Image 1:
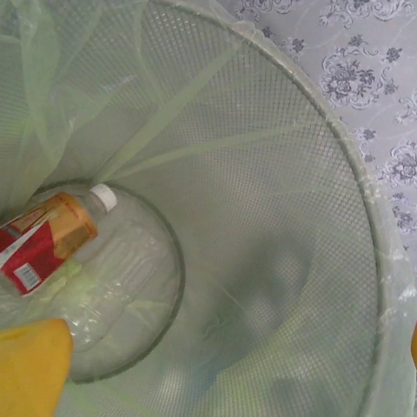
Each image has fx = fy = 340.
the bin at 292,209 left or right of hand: right
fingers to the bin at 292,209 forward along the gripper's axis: 16.1 centimeters
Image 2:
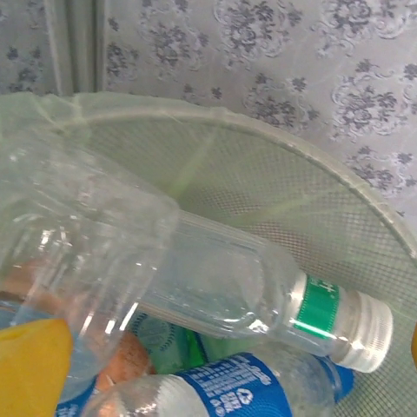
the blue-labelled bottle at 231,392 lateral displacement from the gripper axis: left 0.3 centimeters
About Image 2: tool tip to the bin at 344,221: 11.4 centimeters
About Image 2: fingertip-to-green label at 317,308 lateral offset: right 3.8 centimeters
